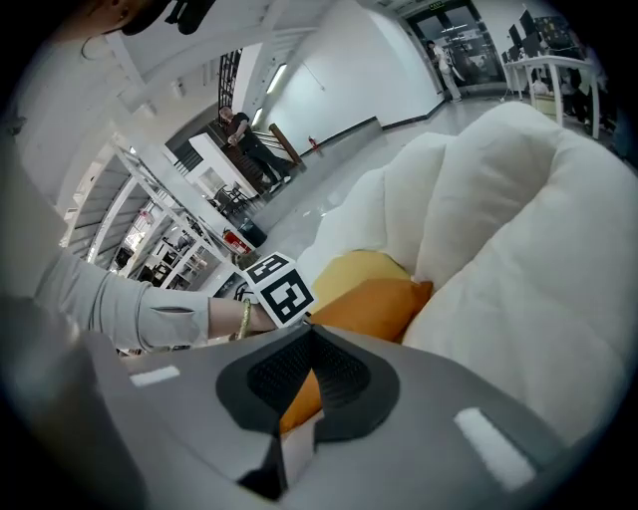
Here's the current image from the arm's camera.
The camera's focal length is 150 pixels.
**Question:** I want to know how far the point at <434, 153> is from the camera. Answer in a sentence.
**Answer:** I'd estimate 22cm.

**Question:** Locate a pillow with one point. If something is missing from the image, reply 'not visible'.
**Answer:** <371, 302>

